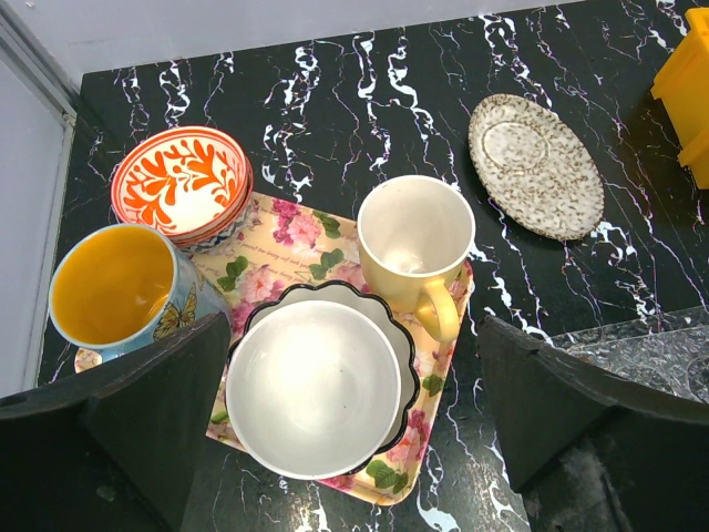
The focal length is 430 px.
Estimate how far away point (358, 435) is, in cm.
29.2
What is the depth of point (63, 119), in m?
0.506
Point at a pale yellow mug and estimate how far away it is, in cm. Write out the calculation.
Location: (414, 221)
Endpoints: (401, 312), (424, 176)
Span in pixels = sqrt((424 - 401)^2 + (312 - 176)^2) = 138 px
True span: about 10.3 cm
Distance from the camera = focal length * true span / span in pixels = 430 * 10.3 / 138 = 32.1 cm
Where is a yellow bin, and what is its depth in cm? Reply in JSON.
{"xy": [680, 85], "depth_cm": 43.3}
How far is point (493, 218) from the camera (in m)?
0.414
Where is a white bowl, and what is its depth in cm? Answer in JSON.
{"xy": [314, 379], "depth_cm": 33.5}
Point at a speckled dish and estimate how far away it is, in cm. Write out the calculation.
Location: (535, 166)
Endpoints: (476, 109), (594, 227)
Span in pixels = sqrt((594 - 476)^2 + (227 - 109)^2) = 167 px
True span: about 16.8 cm
Distance from the camera = focal length * true span / span in pixels = 430 * 16.8 / 167 = 43.3 cm
